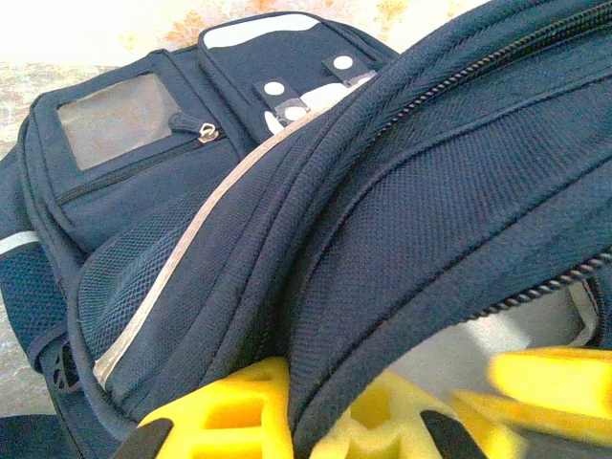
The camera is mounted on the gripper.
Say the depth of the spot at pixel (155, 43).
approx. 41.3 centimeters
The spot at pixel (265, 346): less than 20 centimeters from camera?
yep
Is the spot at pixel (67, 32) farther from the camera than the spot at pixel (223, 160)?
yep
Estimate the distance between the camera and the spot at pixel (306, 242).
approx. 7.8 centimeters
What is the depth value of the spot at pixel (317, 31)?
approx. 33.0 centimeters
What's the range from the camera to the spot at pixel (61, 85)?
approx. 39.4 centimeters
I'm wondering how far the spot at pixel (306, 242) is from the spot at pixel (67, 32).
approx. 45.1 centimeters
